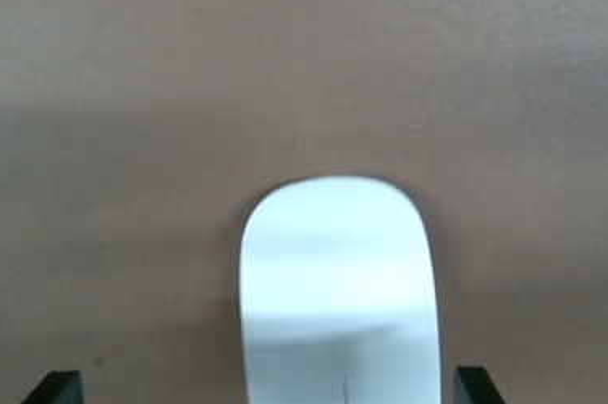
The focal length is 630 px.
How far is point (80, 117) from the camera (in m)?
0.19
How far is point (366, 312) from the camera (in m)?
0.18
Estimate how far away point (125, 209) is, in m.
0.19
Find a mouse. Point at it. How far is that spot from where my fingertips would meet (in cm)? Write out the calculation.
Where the fingertips would meet: pixel (271, 381), depth ≈ 16.4 cm
Mouse: pixel (340, 311), depth ≈ 18.1 cm
Forward = object depth − fingertip depth = 18.1 − 16.4 = 1.7 cm
Right of the fingertips ≈ 1.9 cm
Down from the fingertips ≈ -1.4 cm
Straight-line distance = √(forward² + right² + down²) = √(1.7² + 1.9² + (-1.4)²) = 2.9 cm
